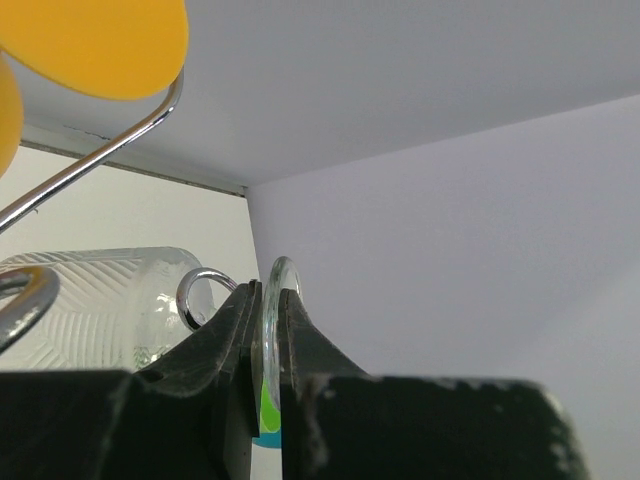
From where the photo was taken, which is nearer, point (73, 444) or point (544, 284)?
point (73, 444)

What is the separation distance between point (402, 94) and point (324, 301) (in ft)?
1.691

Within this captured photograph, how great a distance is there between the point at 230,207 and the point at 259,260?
0.175 m

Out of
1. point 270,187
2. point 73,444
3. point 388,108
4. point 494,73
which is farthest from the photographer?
point 270,187

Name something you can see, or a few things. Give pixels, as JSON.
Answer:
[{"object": "ribbed clear bowl", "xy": [96, 300]}, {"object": "wine glass", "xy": [282, 268]}]

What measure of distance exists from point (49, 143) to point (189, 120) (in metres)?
0.183

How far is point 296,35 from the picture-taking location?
1.453 ft

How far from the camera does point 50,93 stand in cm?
45.2

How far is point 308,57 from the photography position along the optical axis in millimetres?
490

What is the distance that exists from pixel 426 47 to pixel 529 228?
518 millimetres

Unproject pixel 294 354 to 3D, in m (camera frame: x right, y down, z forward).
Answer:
(-0.005, 0.022, 0.085)

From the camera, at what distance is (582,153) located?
34.41 inches

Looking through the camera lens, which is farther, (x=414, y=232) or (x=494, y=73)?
(x=414, y=232)

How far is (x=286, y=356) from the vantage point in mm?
85

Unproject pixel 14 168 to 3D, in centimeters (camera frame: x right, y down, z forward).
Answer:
(-33.2, -7.8, 44.5)

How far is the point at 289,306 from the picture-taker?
0.116 m

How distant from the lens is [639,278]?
2.779 ft

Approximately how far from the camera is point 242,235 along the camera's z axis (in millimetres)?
951
